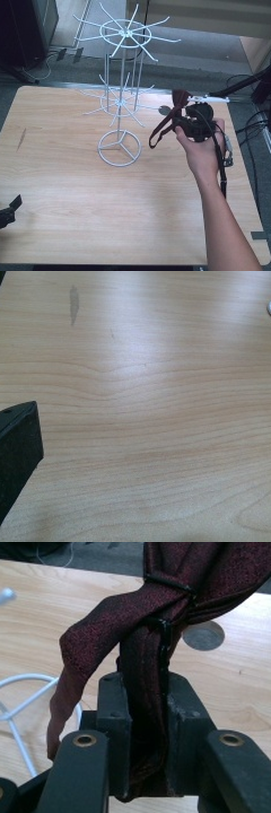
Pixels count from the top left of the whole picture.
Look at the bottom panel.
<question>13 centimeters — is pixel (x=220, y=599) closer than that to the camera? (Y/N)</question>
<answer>Y</answer>
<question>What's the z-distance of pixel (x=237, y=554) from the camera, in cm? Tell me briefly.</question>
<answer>Pixel (x=237, y=554) appears at a camera distance of 8.2 centimeters.</answer>
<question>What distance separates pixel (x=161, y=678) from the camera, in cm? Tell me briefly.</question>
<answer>Pixel (x=161, y=678) is at a depth of 8.7 centimeters.</answer>
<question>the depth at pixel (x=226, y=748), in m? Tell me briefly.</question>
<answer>Pixel (x=226, y=748) appears at a camera distance of 0.070 meters.</answer>
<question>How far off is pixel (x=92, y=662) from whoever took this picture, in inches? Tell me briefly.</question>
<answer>The camera is separated from pixel (x=92, y=662) by 3.3 inches.</answer>
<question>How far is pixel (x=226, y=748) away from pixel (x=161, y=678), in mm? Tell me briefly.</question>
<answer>Measured point to point, pixel (x=226, y=748) and pixel (x=161, y=678) are 28 millimeters apart.</answer>
